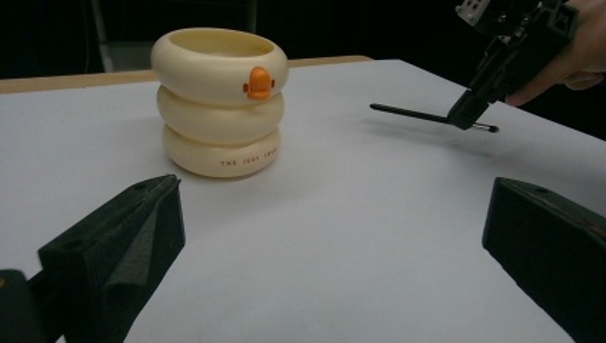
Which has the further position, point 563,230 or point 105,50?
point 105,50

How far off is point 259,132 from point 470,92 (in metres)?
0.26

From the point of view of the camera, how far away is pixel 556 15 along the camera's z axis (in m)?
0.26

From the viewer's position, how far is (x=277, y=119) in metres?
0.26

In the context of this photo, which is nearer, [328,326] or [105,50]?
[328,326]

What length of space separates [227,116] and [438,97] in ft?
1.38

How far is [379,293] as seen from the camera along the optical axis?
19.1 centimetres

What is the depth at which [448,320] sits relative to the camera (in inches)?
7.21

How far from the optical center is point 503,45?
31.1 centimetres

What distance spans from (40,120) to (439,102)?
52.0 centimetres

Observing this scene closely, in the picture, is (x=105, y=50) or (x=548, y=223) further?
(x=105, y=50)

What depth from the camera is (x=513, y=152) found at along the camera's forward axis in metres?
0.39

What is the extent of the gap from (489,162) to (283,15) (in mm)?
1754

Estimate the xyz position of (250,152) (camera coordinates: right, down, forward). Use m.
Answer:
(-0.042, -0.016, 0.248)

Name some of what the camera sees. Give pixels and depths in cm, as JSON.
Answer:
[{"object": "table", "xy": [332, 227], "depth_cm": 23.1}]

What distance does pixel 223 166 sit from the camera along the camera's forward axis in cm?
24.2

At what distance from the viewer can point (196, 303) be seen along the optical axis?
167mm

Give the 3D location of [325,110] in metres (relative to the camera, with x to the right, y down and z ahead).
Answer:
(0.028, -0.081, 0.408)
